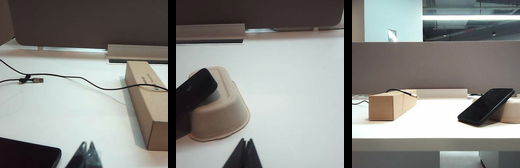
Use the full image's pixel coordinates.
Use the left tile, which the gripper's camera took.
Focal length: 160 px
Is the cardboard box located at <156, 108> leftward or rightward of the gripper? Answer: right
How far must the end effector move forward until its tips are level with the cardboard box located at <156, 108> in cm? Roughly is fine. Just the number. Answer: 17
